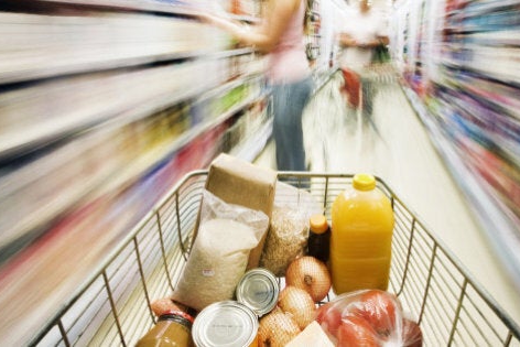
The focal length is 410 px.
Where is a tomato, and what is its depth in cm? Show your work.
Location: (379, 311)
Endpoints: (360, 296), (394, 324)
Size in the image = √((394 - 360)² + (324 - 296)²) = 44 px
Real size ≈ 6.8 cm
Distance = focal length · real size / size in the image = 410 · 6.8 / 44 = 63.4 cm
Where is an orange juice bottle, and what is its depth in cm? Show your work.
Location: (360, 237)
Endpoints: (357, 289), (365, 174)
Size in the image = √((365 - 357)² + (289 - 174)²) = 115 px
Real size ≈ 21.0 cm
Distance = focal length · real size / size in the image = 410 · 21.0 / 115 = 74.9 cm
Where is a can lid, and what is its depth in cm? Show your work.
Location: (258, 291)
Endpoints: (253, 269), (263, 314)
Size in the image = √((263 - 253)² + (314 - 269)²) = 46 px
Real size ≈ 8.0 cm
Distance = focal length · real size / size in the image = 410 · 8.0 / 46 = 71.3 cm
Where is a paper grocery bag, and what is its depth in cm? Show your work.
Location: (242, 191)
Endpoints: (226, 154), (257, 267)
Size in the image = √((257 - 226)² + (267 - 154)²) = 117 px
Real size ≈ 21.9 cm
Distance = focal length · real size / size in the image = 410 · 21.9 / 117 = 76.7 cm
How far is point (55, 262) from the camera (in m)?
0.828
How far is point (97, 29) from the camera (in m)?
0.903
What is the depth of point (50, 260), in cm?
81.3
